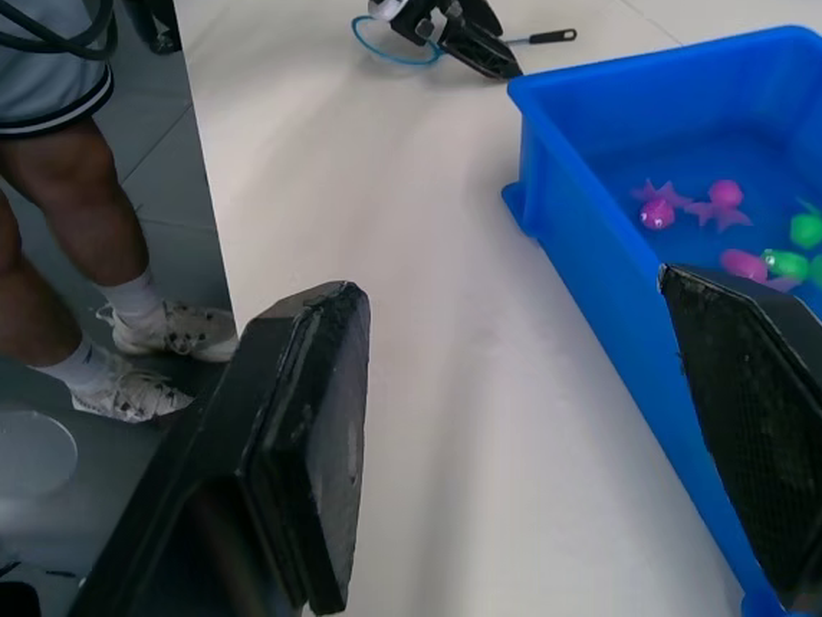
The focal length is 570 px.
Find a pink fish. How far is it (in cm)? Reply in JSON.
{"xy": [726, 196], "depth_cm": 31.9}
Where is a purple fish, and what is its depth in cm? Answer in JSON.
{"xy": [656, 215], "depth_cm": 31.0}
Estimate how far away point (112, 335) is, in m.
1.023
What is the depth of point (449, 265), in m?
0.322
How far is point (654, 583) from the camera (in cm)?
21.4
